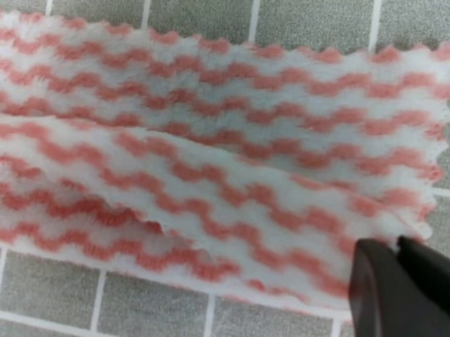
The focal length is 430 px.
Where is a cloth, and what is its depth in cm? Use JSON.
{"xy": [219, 168], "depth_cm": 15.8}
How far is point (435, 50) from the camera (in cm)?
16.1
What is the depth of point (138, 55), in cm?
18.3
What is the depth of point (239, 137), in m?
0.17
